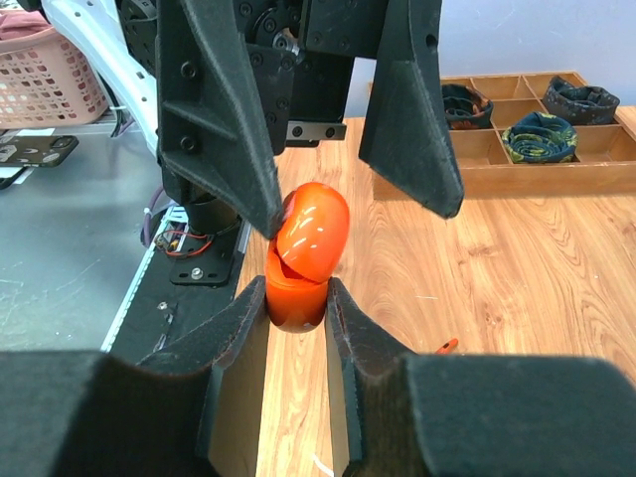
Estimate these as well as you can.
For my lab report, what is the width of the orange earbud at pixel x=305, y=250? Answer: 2.3 cm
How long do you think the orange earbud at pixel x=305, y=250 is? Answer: 4.8 cm
